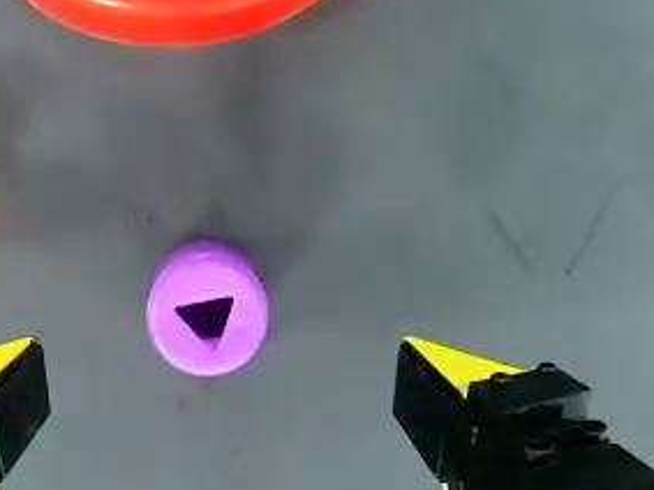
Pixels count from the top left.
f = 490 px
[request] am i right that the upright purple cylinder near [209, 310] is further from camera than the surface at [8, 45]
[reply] no
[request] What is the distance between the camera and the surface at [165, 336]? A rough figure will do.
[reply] about 11 cm
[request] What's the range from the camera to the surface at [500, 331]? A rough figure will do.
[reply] about 19 cm
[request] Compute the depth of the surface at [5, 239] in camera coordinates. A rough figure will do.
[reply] about 15 cm
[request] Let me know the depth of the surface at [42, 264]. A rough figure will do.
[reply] about 15 cm
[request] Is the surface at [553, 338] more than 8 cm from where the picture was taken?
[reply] yes
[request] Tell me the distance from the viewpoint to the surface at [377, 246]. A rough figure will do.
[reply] about 18 cm
